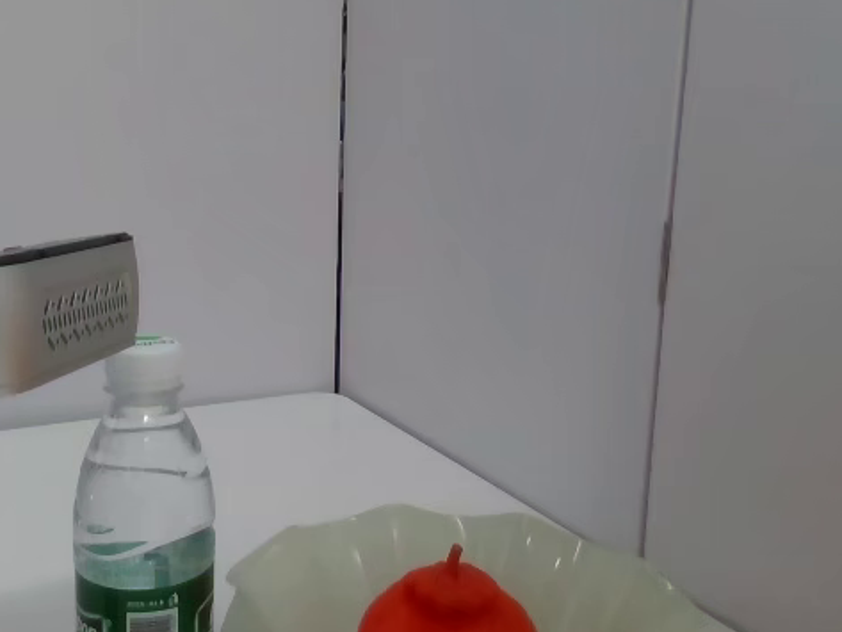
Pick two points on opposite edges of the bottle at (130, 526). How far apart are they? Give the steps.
Actual size ≈ 5.7 cm
Endpoints: (73, 526), (212, 526)
Size in the image = 212 - 73 = 139 px
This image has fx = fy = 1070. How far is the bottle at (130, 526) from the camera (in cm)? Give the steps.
Distance from the camera = focal length × actual size / size in the image = 1070 × 5.7 / 139 = 43.9 cm
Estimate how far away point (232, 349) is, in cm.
94.4
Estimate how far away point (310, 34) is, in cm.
90.7
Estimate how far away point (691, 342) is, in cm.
59.4
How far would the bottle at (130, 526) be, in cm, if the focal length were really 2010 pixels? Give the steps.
Distance from the camera = focal length × actual size / size in the image = 2010 × 5.7 / 139 = 82.4 cm
